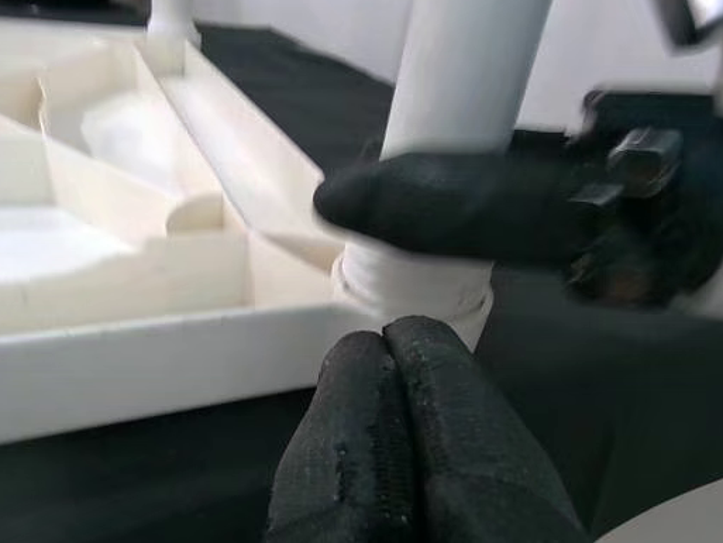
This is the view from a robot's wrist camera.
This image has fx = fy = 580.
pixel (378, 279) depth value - 18cm
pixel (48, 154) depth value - 27cm
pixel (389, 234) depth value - 15cm
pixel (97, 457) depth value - 16cm
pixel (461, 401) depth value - 7cm
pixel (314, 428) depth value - 7cm
